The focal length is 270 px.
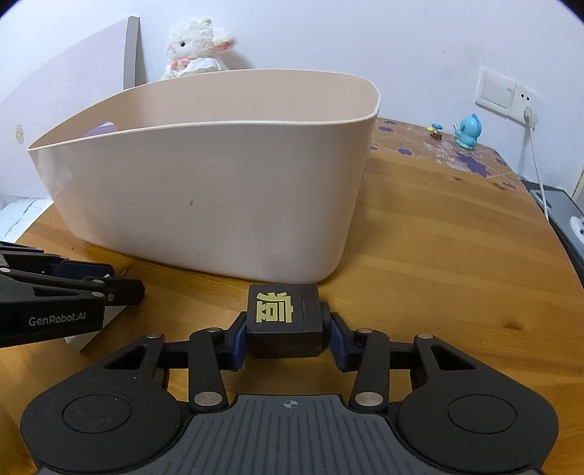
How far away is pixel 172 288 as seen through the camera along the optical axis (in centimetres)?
19.0

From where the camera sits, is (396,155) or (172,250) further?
(396,155)

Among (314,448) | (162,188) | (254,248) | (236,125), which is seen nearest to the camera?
(314,448)

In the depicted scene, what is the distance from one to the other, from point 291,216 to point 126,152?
3.65 inches

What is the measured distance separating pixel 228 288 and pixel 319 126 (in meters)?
0.133

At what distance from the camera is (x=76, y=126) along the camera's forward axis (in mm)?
201

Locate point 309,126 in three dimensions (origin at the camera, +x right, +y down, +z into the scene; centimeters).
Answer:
(0.7, -5.0, 9.6)

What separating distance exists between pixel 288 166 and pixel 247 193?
25 millimetres

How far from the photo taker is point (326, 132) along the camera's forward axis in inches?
3.86

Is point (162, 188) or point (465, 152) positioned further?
point (465, 152)

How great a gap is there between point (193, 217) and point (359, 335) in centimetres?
10.5

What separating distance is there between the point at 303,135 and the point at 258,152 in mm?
20

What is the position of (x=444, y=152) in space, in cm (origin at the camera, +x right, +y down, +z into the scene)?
(26.2, -18.2, 39.5)

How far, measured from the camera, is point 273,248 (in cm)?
15.2

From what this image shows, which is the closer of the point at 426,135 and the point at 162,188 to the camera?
the point at 162,188

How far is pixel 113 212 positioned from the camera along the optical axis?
155 mm

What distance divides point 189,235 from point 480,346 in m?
0.212

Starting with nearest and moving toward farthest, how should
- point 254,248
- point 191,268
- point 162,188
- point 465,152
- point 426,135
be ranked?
point 162,188
point 254,248
point 191,268
point 465,152
point 426,135

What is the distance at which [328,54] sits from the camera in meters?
0.439

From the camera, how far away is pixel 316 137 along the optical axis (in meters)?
0.100

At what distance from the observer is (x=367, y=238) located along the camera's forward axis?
0.766 ft

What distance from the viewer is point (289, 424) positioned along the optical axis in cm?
5.0

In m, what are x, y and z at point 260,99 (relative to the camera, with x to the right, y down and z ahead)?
(-0.035, -0.177, 0.269)
